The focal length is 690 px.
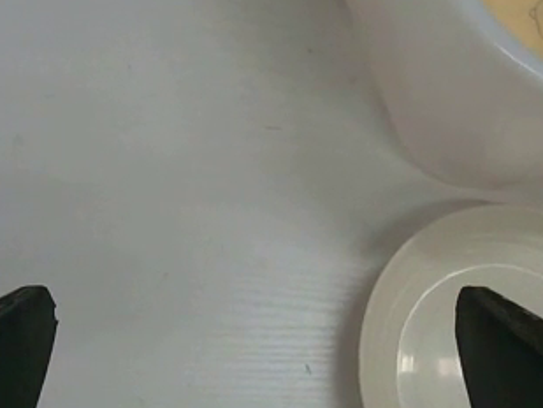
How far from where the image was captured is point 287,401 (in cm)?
36.0

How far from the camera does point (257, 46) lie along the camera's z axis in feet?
1.462

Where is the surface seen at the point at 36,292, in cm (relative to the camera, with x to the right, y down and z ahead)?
(-4.7, 1.8, 13.9)

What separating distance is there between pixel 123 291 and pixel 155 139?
9.3 centimetres

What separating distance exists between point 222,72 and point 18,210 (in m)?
0.148

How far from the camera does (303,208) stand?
40.6 centimetres

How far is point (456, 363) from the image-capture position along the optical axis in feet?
1.245

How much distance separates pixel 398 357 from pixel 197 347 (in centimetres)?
10.9

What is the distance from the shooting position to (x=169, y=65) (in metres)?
0.429

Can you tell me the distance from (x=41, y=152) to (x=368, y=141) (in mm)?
195

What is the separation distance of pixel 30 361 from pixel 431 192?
0.328m

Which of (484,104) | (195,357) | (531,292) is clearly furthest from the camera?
(531,292)

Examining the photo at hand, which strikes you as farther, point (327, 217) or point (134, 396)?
point (327, 217)

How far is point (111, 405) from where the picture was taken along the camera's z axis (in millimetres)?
345

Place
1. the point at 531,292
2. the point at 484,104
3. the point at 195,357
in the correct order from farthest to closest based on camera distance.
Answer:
1. the point at 531,292
2. the point at 195,357
3. the point at 484,104

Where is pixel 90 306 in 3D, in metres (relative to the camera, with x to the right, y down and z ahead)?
(-0.095, 0.054, 0.363)

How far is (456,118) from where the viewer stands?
0.358m

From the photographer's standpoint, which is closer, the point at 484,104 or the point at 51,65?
the point at 484,104

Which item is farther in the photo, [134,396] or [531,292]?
[531,292]

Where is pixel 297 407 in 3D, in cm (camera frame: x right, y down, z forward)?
(1.4, 10.7, 36.0)

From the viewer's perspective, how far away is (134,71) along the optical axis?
0.423 metres

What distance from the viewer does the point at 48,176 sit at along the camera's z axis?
1.272 ft

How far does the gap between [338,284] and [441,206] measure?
0.087 meters
